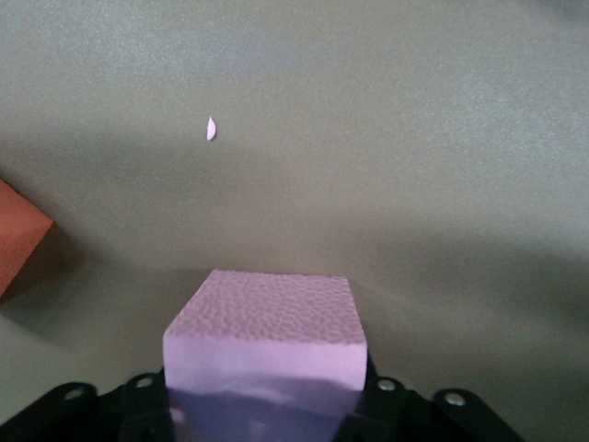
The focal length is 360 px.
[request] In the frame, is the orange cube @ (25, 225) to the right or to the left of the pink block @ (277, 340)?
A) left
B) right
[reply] A
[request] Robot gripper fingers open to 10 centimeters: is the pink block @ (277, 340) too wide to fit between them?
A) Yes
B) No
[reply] B
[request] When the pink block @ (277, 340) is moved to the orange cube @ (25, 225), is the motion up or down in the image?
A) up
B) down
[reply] A
